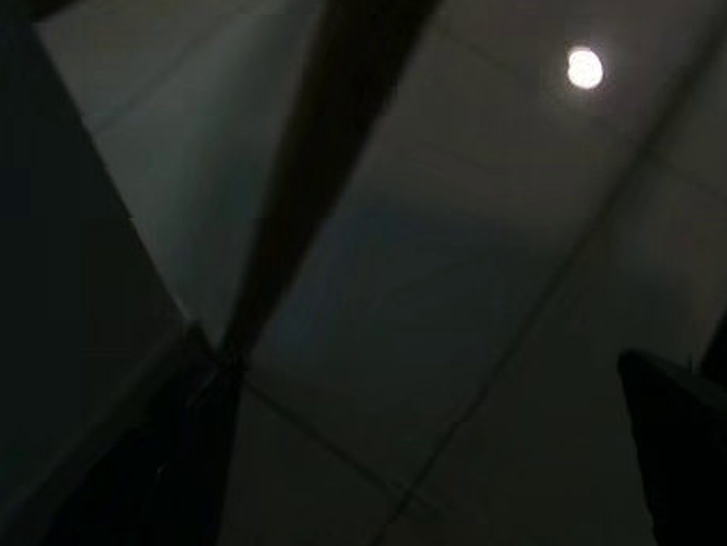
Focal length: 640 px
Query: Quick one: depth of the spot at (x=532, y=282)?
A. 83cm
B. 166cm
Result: A.
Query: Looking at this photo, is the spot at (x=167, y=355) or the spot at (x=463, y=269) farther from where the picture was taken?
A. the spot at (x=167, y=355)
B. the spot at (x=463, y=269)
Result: B.
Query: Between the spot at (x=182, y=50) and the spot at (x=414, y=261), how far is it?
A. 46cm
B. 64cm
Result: A.
